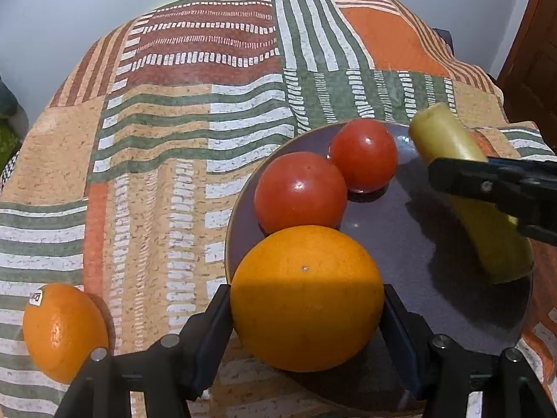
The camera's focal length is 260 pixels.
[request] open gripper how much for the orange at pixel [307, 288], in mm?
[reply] It's about 60 millimeters across.
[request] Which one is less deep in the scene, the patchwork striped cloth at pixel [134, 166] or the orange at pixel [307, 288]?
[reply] It's the orange.
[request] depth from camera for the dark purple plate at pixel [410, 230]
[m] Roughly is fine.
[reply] It's 0.16 meters away.
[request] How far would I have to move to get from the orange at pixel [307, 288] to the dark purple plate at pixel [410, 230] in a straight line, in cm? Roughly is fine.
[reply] Around 10 centimeters.
